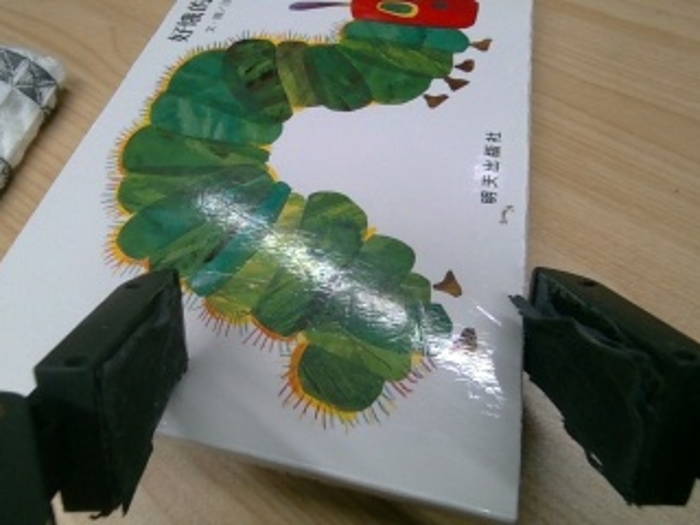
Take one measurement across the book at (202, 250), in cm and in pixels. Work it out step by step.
Real span ≈ 12.5 cm
Opposite edges: (13, 245), (523, 260)
Span in the image = √((523 − 13)² + (260 − 245)²) = 510 px
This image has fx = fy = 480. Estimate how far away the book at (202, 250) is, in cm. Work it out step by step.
Distance from the camera = focal length × real span ÷ span in the image = 480 × 12.5 ÷ 510 = 11.8 cm
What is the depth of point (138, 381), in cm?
7.0
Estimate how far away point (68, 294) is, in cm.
10.9
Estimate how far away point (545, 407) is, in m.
0.10
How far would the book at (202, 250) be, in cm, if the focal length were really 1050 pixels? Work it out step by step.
Distance from the camera = focal length × real span ÷ span in the image = 1050 × 12.5 ÷ 510 = 25.7 cm
